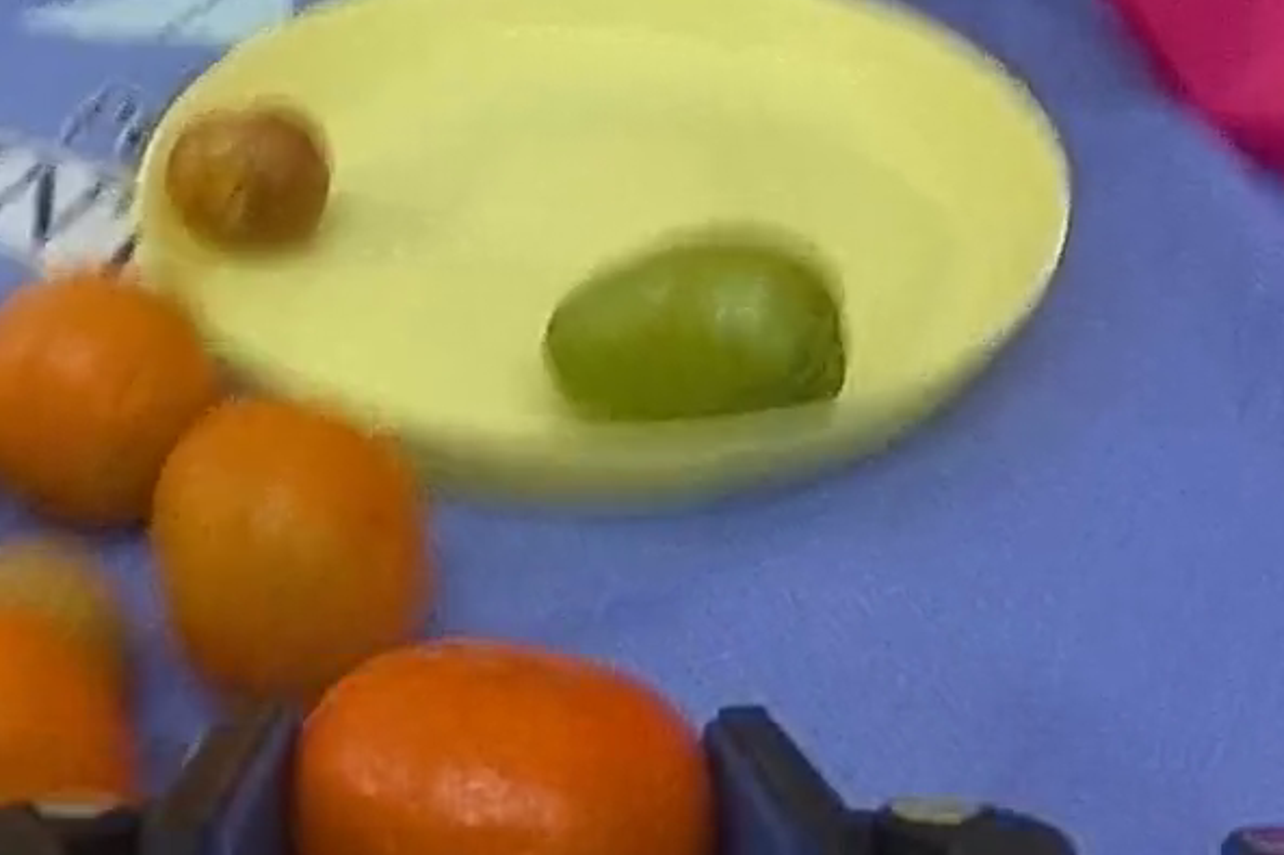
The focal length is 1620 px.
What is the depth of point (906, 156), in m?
0.341
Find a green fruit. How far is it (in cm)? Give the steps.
Pixel: (700, 327)
Edges: (544, 348), (841, 309)
Size in the image = sqrt((841 - 544)**2 + (348 - 309)**2) = 300 px
Actual size ~ 4.8 cm
Distance from the camera = focal length * actual size / size in the image = 1620 * 4.8 / 300 = 25.9 cm
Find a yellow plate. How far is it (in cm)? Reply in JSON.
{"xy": [696, 40], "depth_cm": 38.3}
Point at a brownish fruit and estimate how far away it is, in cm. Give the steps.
Pixel: (252, 176)
Edges: (161, 177), (330, 177)
Size in the image = 330 - 161 = 169 px
Actual size ~ 3.4 cm
Distance from the camera = focal length * actual size / size in the image = 1620 * 3.4 / 169 = 32.6 cm
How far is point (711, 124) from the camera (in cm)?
35.8
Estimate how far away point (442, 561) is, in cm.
24.7
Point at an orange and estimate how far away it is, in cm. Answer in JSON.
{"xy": [505, 799], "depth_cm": 12.1}
